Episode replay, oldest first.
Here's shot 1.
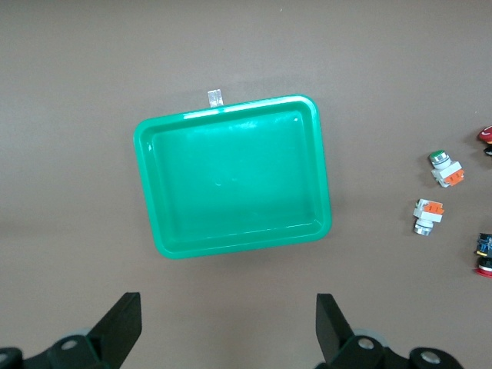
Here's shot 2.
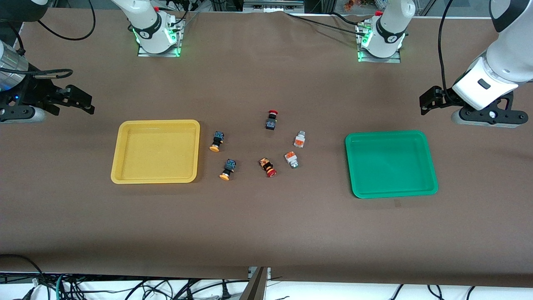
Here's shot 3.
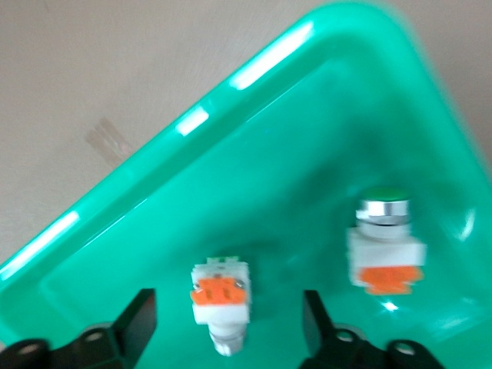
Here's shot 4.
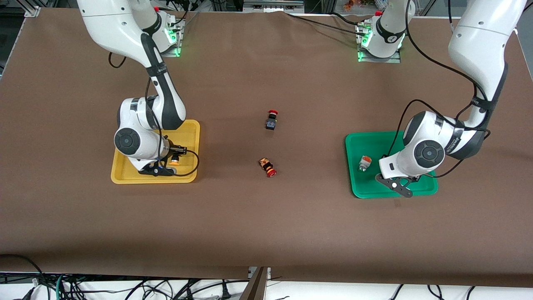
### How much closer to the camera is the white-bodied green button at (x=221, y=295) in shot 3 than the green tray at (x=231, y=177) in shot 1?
378 millimetres

